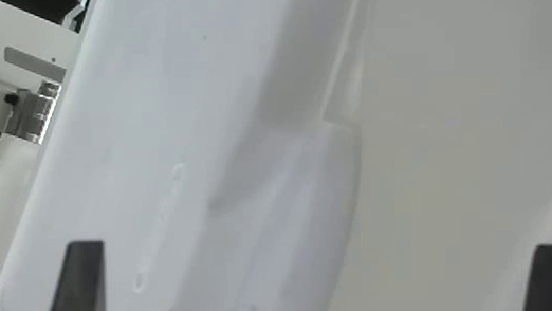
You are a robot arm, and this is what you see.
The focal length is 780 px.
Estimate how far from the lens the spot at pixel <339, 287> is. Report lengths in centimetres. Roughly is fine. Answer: Roughly 19cm
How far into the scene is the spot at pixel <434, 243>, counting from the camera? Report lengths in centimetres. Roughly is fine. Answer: Roughly 20cm
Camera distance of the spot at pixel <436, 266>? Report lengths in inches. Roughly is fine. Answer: Roughly 8in
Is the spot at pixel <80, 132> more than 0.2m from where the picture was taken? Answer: Yes
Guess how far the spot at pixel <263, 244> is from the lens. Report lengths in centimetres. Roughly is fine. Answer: Roughly 18cm
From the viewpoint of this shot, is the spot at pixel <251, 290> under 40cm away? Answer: Yes
